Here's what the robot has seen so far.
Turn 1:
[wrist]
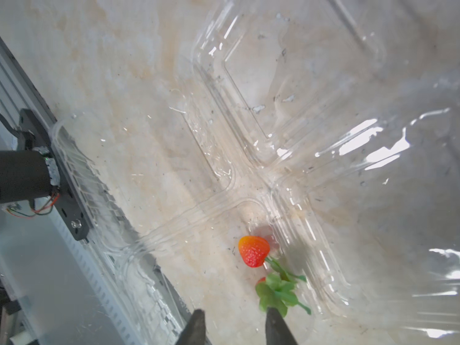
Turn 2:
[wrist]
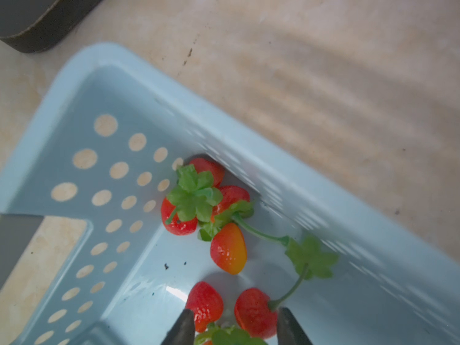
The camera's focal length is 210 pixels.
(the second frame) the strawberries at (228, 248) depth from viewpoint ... 4 inches
